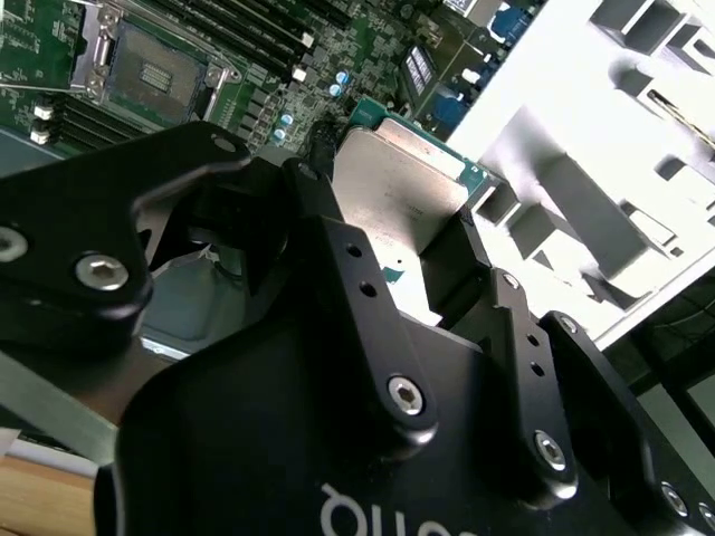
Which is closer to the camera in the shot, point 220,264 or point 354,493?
point 354,493

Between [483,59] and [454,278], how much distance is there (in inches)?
4.60

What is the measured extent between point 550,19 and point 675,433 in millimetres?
1929

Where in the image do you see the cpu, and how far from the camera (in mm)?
(401,184), 141 mm

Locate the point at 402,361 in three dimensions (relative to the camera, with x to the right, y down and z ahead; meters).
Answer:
(0.008, 0.015, 0.073)

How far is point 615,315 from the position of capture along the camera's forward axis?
469 millimetres

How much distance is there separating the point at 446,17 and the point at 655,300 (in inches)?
14.92

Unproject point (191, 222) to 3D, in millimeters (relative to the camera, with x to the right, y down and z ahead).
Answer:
(-38, -10, 102)

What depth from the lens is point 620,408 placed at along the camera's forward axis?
0.330 feet

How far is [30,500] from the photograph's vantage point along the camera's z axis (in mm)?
971

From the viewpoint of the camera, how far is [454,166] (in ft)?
0.461

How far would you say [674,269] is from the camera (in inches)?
17.03

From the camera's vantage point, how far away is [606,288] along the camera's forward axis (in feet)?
1.390

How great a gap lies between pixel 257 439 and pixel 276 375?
0.038 feet

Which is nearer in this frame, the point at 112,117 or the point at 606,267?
the point at 606,267

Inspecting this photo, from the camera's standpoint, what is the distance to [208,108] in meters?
0.314

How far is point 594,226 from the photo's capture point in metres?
0.292

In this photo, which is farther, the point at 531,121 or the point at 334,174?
the point at 531,121
